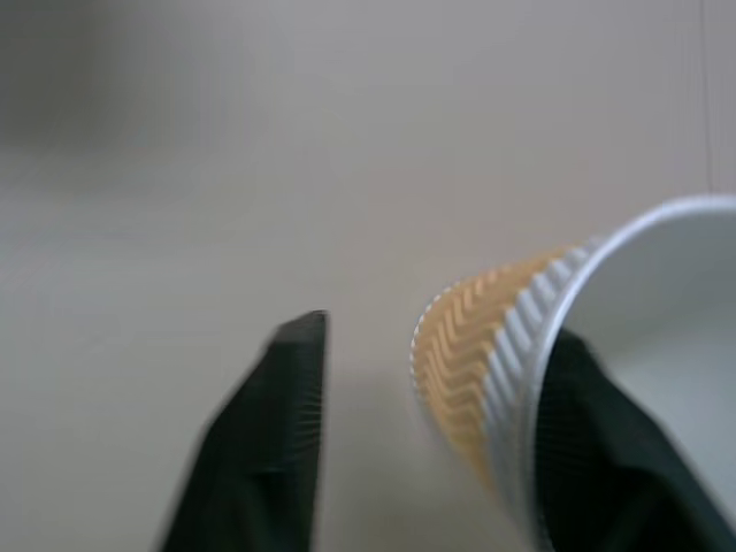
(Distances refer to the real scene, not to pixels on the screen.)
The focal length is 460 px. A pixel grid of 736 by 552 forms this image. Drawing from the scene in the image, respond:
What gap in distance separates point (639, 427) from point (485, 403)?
0.071 ft

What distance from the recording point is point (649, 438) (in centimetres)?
6.4

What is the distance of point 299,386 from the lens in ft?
0.229

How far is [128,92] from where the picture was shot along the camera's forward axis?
5.20 inches

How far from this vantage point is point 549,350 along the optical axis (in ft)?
0.219

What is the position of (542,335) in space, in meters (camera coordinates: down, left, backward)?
(0.009, -0.027, -0.067)

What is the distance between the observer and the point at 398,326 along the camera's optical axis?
0.148 meters

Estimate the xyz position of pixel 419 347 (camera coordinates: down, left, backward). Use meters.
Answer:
(0.022, -0.018, -0.139)

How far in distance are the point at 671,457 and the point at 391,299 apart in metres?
0.094

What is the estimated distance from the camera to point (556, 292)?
0.069m

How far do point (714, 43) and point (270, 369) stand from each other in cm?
24.5

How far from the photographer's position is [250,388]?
7.1 centimetres

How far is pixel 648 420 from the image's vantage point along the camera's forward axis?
0.211 ft

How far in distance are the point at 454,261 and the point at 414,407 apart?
5.3 centimetres

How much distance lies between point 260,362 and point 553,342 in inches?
1.84

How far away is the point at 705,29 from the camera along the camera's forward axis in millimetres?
199

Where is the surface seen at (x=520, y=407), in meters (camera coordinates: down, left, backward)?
(0.020, -0.024, -0.067)
